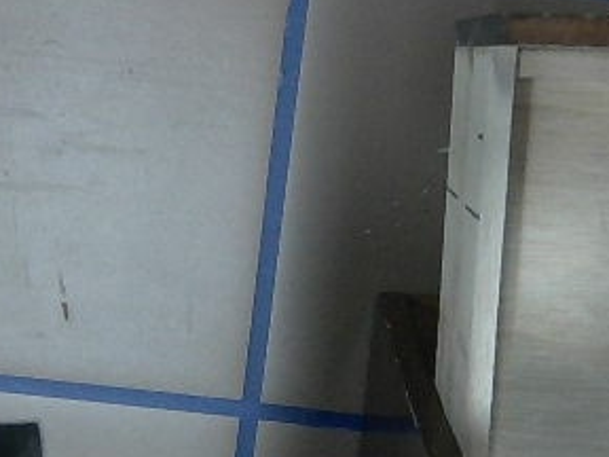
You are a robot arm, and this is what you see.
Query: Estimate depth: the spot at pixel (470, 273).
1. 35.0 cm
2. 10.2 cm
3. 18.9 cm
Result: 1
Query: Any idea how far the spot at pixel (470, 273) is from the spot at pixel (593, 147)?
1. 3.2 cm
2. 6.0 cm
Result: 2
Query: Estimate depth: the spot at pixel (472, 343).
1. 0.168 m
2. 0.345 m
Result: 2
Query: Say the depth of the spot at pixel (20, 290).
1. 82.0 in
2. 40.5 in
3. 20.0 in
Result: 3
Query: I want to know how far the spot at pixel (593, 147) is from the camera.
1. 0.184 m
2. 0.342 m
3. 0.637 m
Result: 2
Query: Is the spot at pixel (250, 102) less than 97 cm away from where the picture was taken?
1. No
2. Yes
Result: 2
